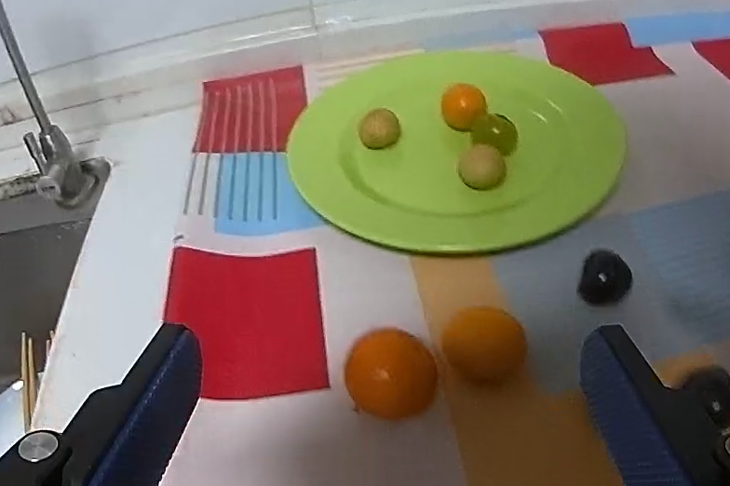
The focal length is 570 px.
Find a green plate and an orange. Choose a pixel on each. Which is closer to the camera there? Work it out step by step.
Green plate: pixel (399, 196), depth ≈ 33.7 cm
Orange: pixel (389, 369), depth ≈ 21.3 cm
Compare the depths: 21.3 < 33.7
Closer to the camera: orange
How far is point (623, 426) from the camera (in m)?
0.087
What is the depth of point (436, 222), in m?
0.310
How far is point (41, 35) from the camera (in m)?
0.421
